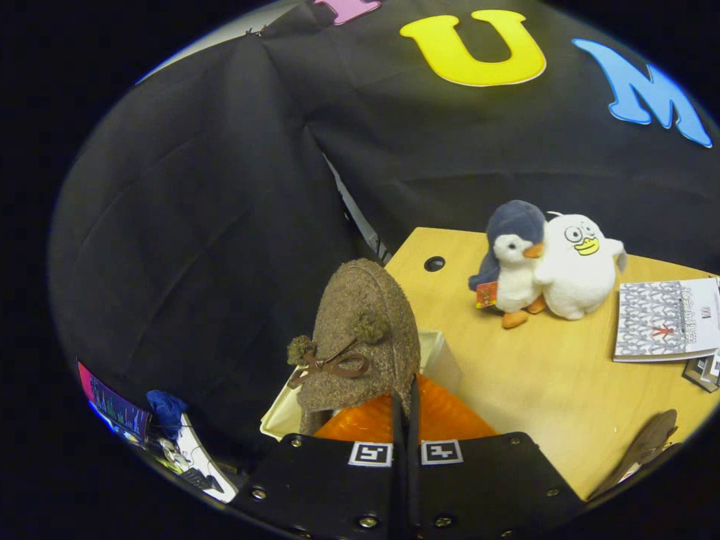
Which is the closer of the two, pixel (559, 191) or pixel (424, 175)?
Pixel (559, 191).
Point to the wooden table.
(564, 375)
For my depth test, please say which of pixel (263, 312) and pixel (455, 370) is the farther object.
Pixel (263, 312).
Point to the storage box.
(445, 356)
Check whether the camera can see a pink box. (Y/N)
N.
